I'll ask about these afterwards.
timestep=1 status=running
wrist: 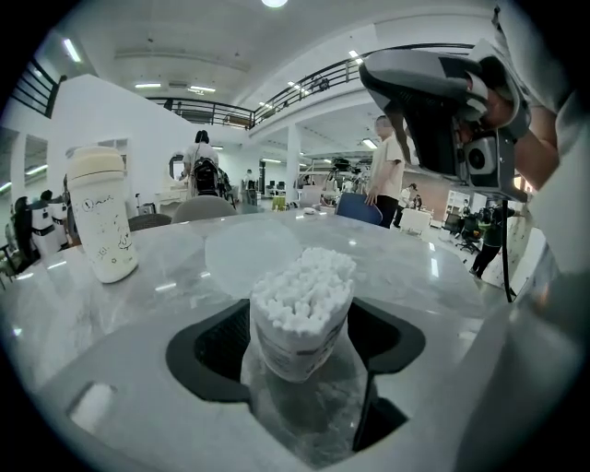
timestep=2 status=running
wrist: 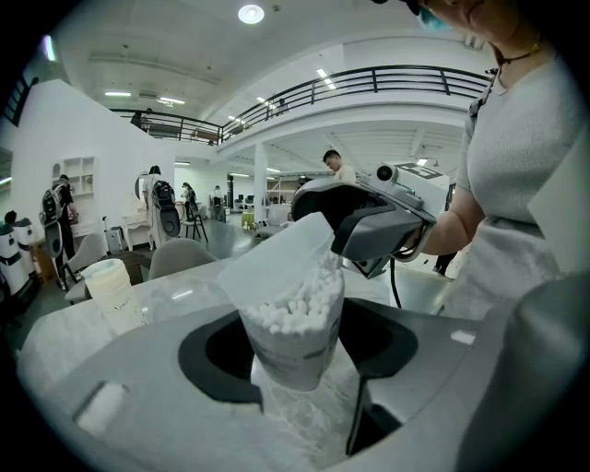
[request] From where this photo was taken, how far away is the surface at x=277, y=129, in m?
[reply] 2.83
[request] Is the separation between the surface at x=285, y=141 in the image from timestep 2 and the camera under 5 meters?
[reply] yes
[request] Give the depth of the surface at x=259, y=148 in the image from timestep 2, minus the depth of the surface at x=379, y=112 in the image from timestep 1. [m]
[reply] 1.22
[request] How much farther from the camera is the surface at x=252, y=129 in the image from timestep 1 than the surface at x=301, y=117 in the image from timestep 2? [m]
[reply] 1.75
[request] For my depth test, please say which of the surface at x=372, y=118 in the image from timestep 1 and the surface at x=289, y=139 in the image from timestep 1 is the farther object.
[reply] surface at x=289, y=139 in the image from timestep 1
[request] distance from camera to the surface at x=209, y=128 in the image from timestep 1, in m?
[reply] 3.43
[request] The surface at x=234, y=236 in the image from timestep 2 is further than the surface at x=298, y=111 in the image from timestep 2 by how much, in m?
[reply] 1.20
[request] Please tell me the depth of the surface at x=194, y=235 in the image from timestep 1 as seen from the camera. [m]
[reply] 0.31
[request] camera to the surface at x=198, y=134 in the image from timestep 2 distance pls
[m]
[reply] 3.69
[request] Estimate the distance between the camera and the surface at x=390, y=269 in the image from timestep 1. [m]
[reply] 0.22
